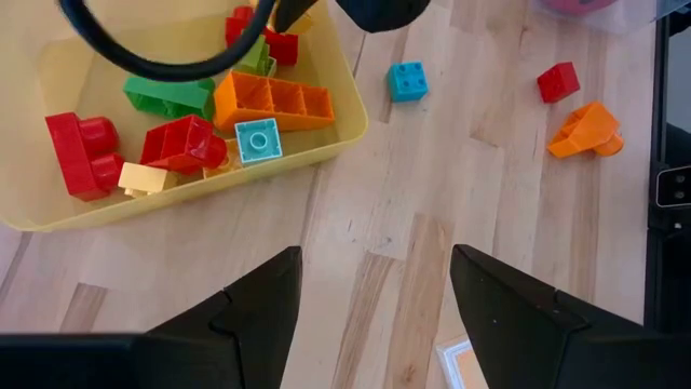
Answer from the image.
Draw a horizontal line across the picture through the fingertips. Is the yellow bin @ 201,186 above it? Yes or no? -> Yes.
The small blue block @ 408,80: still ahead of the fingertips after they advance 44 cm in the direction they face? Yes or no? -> No
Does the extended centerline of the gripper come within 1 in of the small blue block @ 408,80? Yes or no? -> No
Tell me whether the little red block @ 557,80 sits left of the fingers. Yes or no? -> No
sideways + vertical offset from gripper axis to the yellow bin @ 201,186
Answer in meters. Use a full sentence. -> To center the yellow bin @ 201,186 on the tool axis, the gripper moves 0.126 m left and 0.029 m down.
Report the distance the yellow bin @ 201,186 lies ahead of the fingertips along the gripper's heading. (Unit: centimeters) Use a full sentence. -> The axial distance from the jaws to the yellow bin @ 201,186 is 16.2 cm.
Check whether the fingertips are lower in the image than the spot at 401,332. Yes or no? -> No.
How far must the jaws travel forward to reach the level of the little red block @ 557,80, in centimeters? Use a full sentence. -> Only counting the approach direction, the little red block @ 557,80 is forward of the fingertip plane by 29.8 cm.
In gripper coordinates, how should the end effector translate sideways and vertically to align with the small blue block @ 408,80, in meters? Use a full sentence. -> To line the gripper up with the small blue block @ 408,80 in its own frame, it should move 0.048 m right and 0.047 m up.
